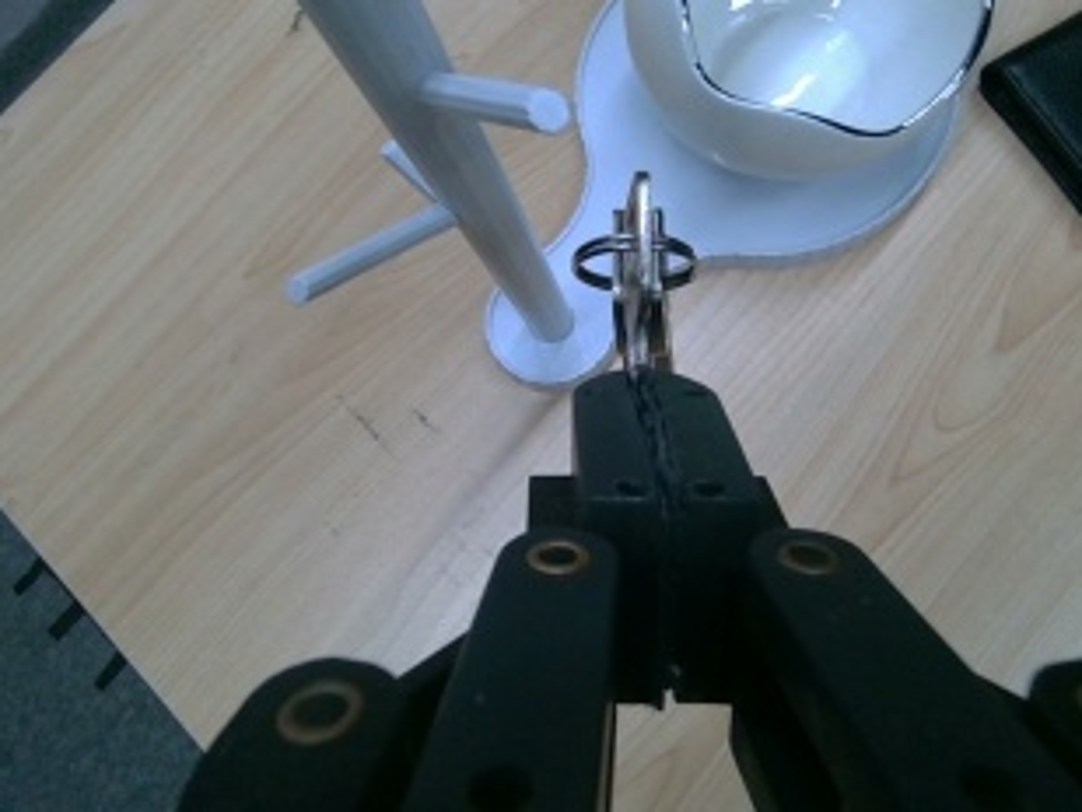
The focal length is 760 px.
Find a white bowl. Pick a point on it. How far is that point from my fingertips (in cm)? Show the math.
Where the fingertips would meet: pixel (625, 442), depth ≈ 11.4 cm
White bowl: pixel (800, 64), depth ≈ 33.8 cm
Forward = object depth − fingertip depth = 33.8 − 11.4 = 22.4 cm
Right of the fingertips ≈ 9.7 cm
Down from the fingertips ≈ -15.4 cm
Straight-line distance = √(forward² + right² + down²) = √(22.4² + 9.7² + (-15.4)²) = 28.9 cm
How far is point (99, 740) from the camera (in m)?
0.947
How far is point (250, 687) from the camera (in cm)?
32.5
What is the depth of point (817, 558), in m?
0.073
